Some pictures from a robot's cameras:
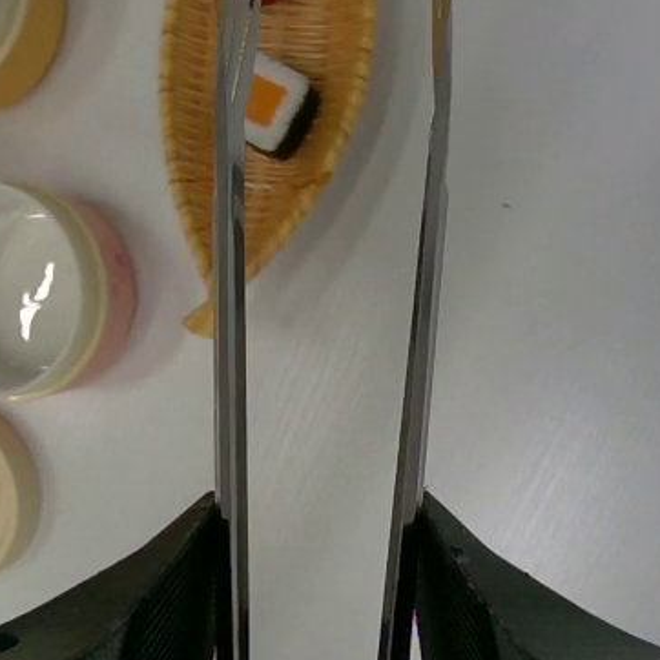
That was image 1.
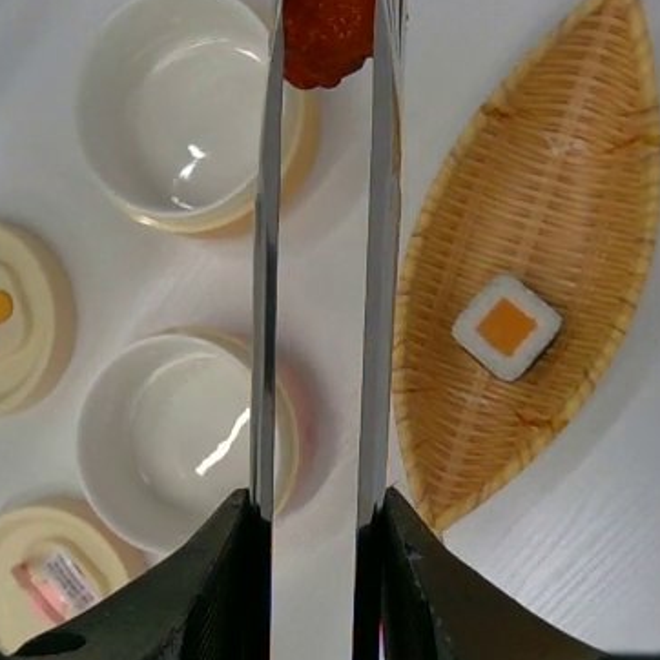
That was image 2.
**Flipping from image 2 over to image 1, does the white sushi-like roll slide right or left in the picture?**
Left.

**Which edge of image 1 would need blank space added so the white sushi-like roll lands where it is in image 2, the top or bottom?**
Top.

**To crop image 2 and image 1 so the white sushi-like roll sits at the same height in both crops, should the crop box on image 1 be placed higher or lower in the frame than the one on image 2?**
Higher.

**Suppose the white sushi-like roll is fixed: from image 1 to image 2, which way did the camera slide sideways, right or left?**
Left.

